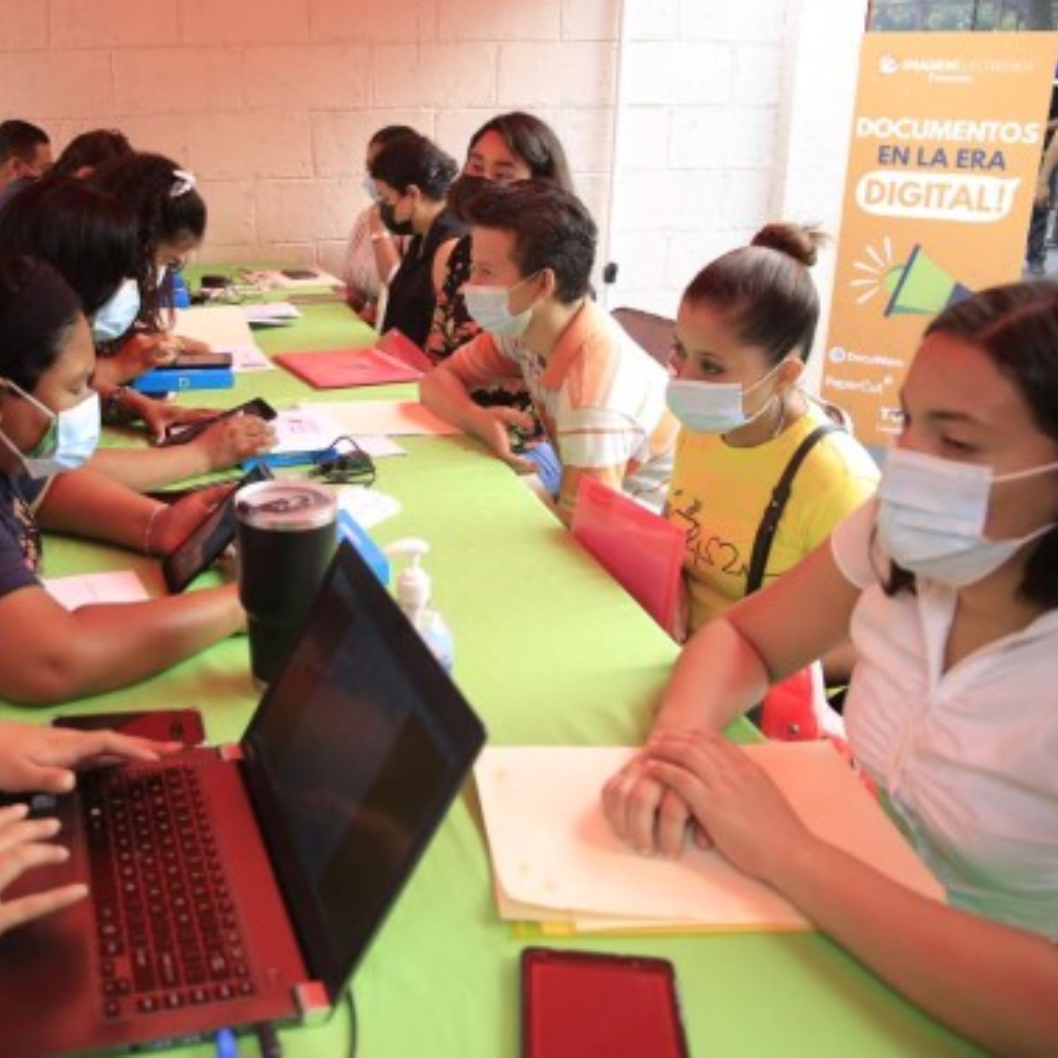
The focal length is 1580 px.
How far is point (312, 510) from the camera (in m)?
1.260
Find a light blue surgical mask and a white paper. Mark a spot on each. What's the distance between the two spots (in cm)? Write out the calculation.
Light blue surgical mask: pixel (944, 516), depth ≈ 108.4 cm
White paper: pixel (650, 888), depth ≈ 99.9 cm
Gap in the image plane ≈ 32.0 cm
Depth gap = 108.4 − 99.9 = 8.5 cm
Straight-line distance = √(gap in the image plane² + depth gap²) = √(32.0² + 8.5²) = 33.1 cm
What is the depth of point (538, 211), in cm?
206.8
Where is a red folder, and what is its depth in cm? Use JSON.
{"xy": [633, 547], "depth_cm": 152.0}
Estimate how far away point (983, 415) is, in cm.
106.8
